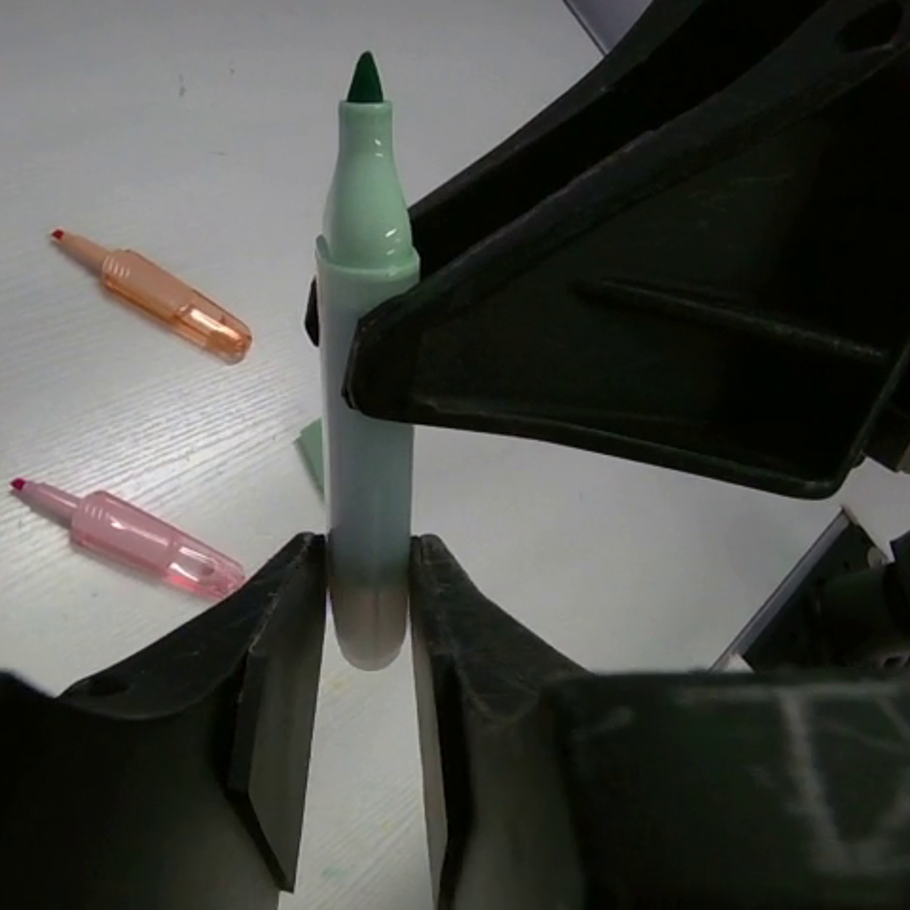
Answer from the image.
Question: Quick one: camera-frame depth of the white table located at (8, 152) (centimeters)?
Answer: I'd estimate 40.7 cm.

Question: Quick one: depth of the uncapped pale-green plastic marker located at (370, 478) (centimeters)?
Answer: I'd estimate 12.2 cm.

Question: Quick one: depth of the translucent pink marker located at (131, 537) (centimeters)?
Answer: I'd estimate 34.7 cm.

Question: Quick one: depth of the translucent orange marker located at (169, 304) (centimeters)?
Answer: I'd estimate 40.4 cm.

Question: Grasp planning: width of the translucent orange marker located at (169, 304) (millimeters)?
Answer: 26 mm or so.

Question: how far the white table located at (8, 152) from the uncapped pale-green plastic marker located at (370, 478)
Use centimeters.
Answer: Roughly 39.4 cm.

